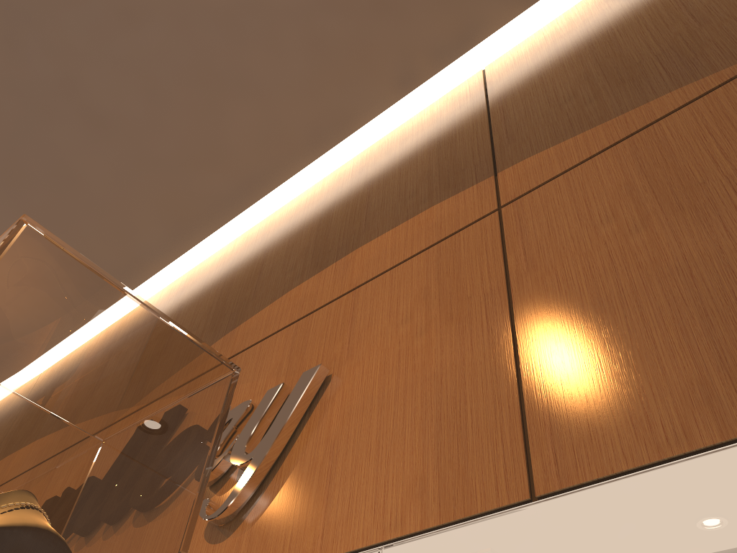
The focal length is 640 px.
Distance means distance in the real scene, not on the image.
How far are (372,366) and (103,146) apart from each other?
1.49 m

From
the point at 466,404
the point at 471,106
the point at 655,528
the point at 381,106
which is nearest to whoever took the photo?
the point at 655,528

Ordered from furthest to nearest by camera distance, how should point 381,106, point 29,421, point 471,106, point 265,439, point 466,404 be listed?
point 381,106, point 471,106, point 265,439, point 466,404, point 29,421

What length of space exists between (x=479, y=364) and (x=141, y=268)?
6.40ft

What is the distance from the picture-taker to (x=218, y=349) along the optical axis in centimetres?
210

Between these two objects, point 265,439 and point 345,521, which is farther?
point 265,439

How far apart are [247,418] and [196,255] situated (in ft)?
4.16

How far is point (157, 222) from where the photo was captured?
102 inches

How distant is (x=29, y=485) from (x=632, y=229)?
41.3 inches

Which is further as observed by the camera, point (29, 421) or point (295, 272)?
point (295, 272)

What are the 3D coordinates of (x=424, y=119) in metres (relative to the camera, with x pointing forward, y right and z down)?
(2.14, 0.19, -0.52)

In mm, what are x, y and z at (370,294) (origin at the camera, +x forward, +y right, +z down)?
(1677, 5, 46)

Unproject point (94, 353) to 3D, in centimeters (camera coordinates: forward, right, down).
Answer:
(85, -37, 10)

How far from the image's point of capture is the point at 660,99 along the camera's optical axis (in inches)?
54.2

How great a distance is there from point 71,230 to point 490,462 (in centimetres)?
219

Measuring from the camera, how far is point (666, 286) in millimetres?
1064

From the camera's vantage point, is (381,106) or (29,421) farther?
(381,106)

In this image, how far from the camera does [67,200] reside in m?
2.54

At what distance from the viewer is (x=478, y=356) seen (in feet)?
4.13

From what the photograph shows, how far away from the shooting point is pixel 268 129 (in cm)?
225

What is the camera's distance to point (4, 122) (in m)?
2.32

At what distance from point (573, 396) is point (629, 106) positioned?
0.74 metres

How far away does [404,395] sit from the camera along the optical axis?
4.37 feet
